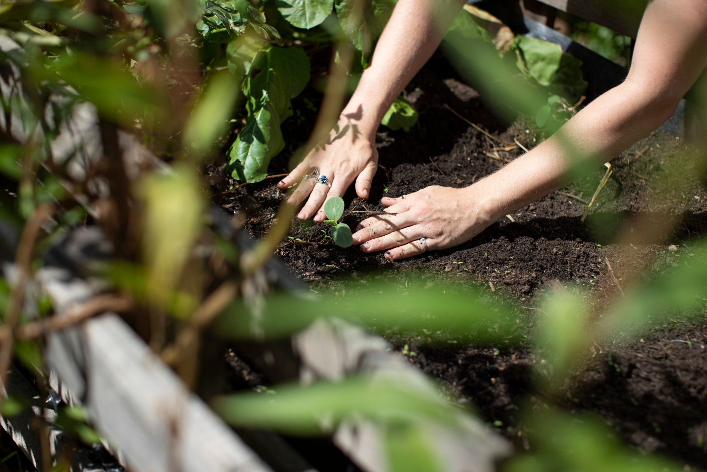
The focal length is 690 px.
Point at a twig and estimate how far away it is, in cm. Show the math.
Position in the image: (74, 315)
Edges: (15, 335), (132, 301)
Apparent size = √((132 − 15)² + (335 − 301)²) = 122 px
Actual size ≈ 8.0 cm
Depth = focal length × actual size ÷ apparent size = 690 × 8.0 ÷ 122 = 45.2 cm
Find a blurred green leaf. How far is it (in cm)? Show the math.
Position in the image: (335, 405)
Edges: (216, 410), (456, 410)
Apparent size = 456 − 216 = 240 px
Actual size ≈ 13.0 cm
Depth = focal length × actual size ÷ apparent size = 690 × 13.0 ÷ 240 = 37.4 cm
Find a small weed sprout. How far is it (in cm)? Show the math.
Position in the image: (334, 222)
Edges: (330, 198), (345, 247)
Apparent size = √((345 − 330)² + (247 − 198)²) = 51 px
Actual size ≈ 5.5 cm
Depth = focal length × actual size ÷ apparent size = 690 × 5.5 ÷ 51 = 74.4 cm
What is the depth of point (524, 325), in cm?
70.1
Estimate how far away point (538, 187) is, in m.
0.787
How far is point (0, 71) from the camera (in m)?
0.582
